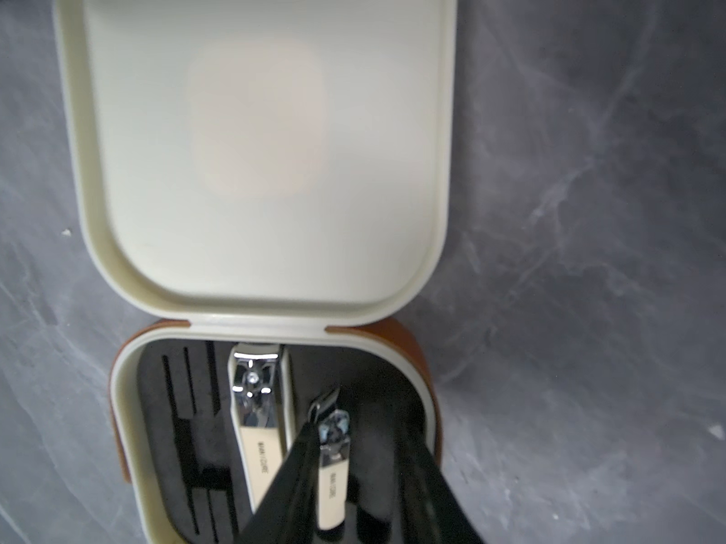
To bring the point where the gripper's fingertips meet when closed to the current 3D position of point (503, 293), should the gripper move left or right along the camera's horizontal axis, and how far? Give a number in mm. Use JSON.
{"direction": "right", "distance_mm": 51}

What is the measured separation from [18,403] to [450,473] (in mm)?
183

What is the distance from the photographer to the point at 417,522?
0.064 metres

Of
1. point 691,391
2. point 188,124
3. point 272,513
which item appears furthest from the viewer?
point 691,391

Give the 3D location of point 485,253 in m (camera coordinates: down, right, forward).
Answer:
(-0.006, 0.038, 0.099)

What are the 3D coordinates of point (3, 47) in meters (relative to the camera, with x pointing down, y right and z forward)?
(-0.064, -0.110, 0.085)

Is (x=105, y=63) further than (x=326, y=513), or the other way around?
(x=326, y=513)

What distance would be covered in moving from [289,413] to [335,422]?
0.60 inches

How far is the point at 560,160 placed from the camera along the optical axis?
0.301ft

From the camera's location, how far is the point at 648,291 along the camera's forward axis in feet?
0.333

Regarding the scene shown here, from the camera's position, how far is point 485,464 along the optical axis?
0.121 meters

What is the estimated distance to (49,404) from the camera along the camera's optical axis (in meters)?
0.121

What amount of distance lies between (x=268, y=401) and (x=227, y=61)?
94 mm

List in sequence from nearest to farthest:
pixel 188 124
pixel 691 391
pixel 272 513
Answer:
pixel 272 513, pixel 188 124, pixel 691 391

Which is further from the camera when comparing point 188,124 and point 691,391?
point 691,391

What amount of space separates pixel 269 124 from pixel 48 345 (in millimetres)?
122

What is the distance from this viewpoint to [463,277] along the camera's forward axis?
102 millimetres

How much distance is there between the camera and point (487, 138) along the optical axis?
90 mm

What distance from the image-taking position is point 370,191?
0.305ft

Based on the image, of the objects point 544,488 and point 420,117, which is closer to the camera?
point 420,117

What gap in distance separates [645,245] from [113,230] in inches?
6.68

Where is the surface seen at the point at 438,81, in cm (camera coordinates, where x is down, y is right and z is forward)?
(-4.9, 2.1, 8.6)

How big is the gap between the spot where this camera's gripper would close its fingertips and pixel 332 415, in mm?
8

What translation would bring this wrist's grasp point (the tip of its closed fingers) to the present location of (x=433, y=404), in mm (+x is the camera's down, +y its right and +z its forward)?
(-11, 27, 0)

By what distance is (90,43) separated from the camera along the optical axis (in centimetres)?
8.2

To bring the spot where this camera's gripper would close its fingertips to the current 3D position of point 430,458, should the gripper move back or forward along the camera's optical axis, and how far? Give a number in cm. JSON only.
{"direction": "back", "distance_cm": 1.8}

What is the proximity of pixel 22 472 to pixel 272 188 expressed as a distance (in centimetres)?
17.5
